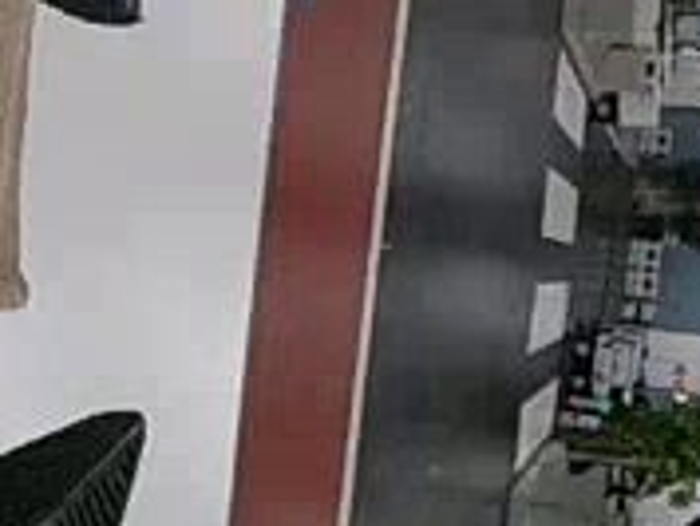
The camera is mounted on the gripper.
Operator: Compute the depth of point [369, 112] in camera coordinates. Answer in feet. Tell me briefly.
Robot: Roughly 10.0 feet from the viewpoint.
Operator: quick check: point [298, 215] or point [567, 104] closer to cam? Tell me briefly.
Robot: Point [298, 215] is in front.
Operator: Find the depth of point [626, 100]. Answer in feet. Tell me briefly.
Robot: 29.5 feet from the camera.
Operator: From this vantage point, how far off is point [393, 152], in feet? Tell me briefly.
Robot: It's about 10.8 feet away.
